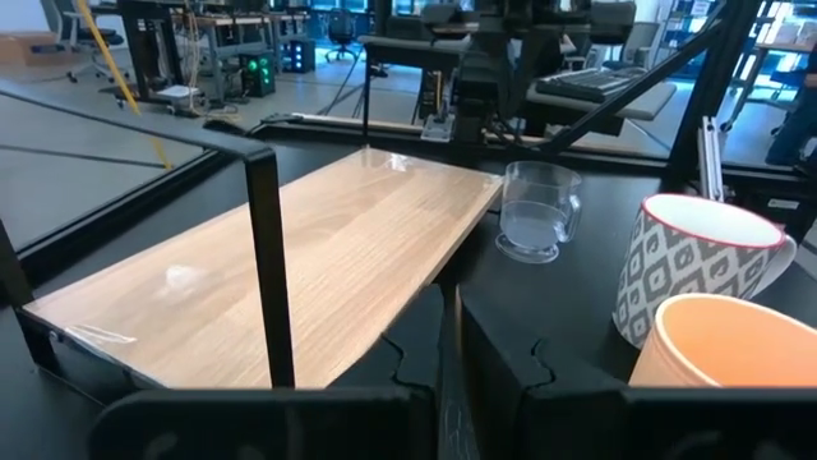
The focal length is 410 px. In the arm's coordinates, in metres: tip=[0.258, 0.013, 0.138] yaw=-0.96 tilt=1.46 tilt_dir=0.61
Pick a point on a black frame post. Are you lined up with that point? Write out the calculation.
Black frame post: at (259, 164)
Spot straight below the gripper: below the picture
Offset right in the picture ≈ -0.054 m
Offset up in the picture ≈ 0.020 m
Picture right, in the arm's axes = (cos(yaw), sin(yaw)) = (cos(-0.96), sin(-0.96)) = (0.574, -0.819)
Picture up, in the arm's axes = (-sin(yaw), cos(yaw)) = (0.819, 0.574)
Move = offset right × picture right + offset up × picture up = -0.054 × (0.574, -0.819) + 0.020 × (0.819, 0.574) = (-0.015, 0.056) m
New position = tip + move = (0.258, 0.013) + (-0.015, 0.056) = (0.243, 0.069) m
Length of the move = √((-0.015)² + 0.056²) = 0.058 m
Lined up (within 0.02 m)? 0.058 ≥ 0.02, so no
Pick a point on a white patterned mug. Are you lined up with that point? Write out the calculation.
White patterned mug: at (707, 248)
Spot straight below the gripper: below the picture
Offset right in the picture ≈ 0.174 m
Offset up in the picture ≈ 0.132 m
Picture right, in the arm's axes = (cos(yaw), sin(yaw)) = (cos(-0.96), sin(-0.96)) = (0.574, -0.819)
Picture up, in the arm's axes = (-sin(yaw), cos(yaw)) = (0.819, 0.574)
Move = offset right × picture right + offset up × picture up = 0.174 × (0.574, -0.819) + 0.132 × (0.819, 0.574) = (0.208, -0.067) m
New position = tip + move = (0.258, 0.013) + (0.208, -0.067) = (0.466, -0.054) m
Length of the move = √(0.208² + (-0.067)²) = 0.219 m
Lined up (within 0.02 m)? 0.219 ≥ 0.02, so no
